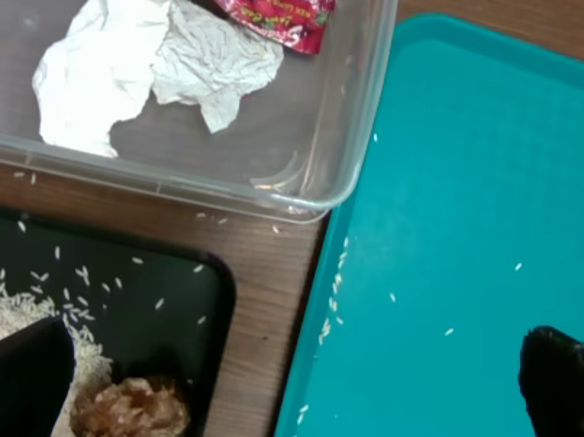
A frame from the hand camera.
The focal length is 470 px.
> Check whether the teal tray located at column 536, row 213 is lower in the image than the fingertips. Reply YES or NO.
NO.
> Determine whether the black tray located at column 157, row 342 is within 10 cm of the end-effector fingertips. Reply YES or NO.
NO.
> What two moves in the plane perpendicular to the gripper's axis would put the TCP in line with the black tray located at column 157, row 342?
9.0 cm to the left; 15.6 cm down.
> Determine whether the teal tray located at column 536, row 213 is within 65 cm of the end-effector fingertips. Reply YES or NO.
YES.
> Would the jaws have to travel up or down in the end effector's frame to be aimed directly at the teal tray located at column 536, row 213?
Down.
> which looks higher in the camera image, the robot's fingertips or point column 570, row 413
The robot's fingertips.
